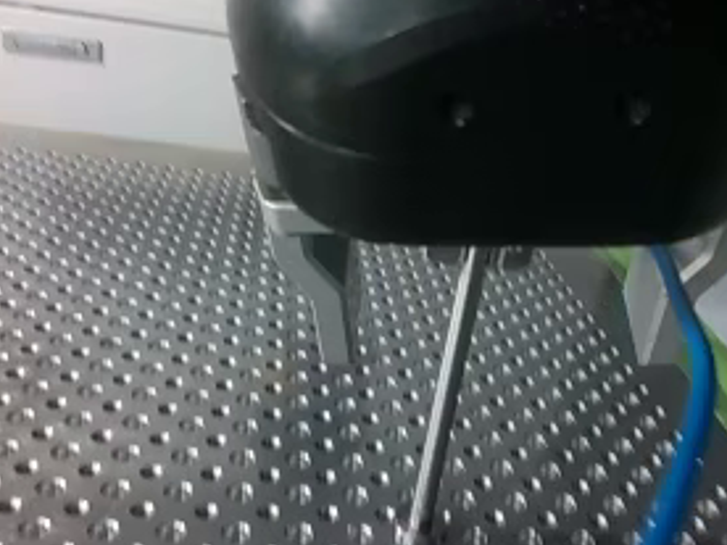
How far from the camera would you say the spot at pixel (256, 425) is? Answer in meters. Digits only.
0.318
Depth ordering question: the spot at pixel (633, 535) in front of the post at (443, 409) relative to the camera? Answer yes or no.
no
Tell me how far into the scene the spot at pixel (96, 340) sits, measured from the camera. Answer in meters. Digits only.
0.362
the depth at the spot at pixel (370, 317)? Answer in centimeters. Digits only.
42.1
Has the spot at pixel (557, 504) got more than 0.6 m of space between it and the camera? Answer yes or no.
no
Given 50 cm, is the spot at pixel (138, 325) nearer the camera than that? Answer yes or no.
yes
